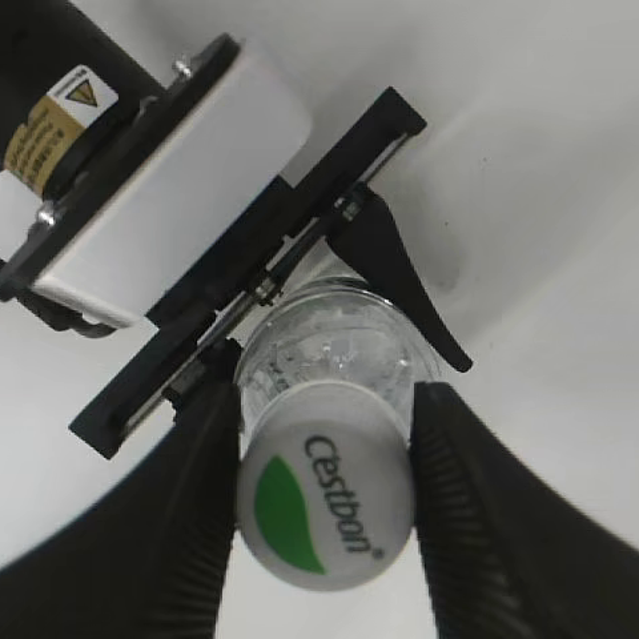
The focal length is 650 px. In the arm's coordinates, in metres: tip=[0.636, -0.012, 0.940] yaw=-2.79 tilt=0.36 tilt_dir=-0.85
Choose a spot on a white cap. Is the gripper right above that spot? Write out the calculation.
White cap: at (324, 502)
Spot straight below the gripper: (328, 431)
Gap right in the picture ≈ 0.001 m
Gap up in the picture ≈ -0.007 m
Picture right, in the arm's axes = (cos(yaw), sin(yaw)) = (cos(-2.79), sin(-2.79)) = (-0.939, -0.344)
Picture up, in the arm's axes = (-sin(yaw), cos(yaw)) = (0.344, -0.939)
Move = gap right * picture right + gap up * picture up = 0.001 * (-0.939, -0.344) + (-0.007) * (0.344, -0.939) = (-0.003, 0.006) m
Goal = tip + move = (0.636, -0.012) + (-0.003, 0.006) = (0.633, -0.006) m
Length of the move = sqrt((-0.003)^2 + 0.006^2) = 0.007 m
Lined up (within 0.02 m)? 0.007 < 0.02, so yes
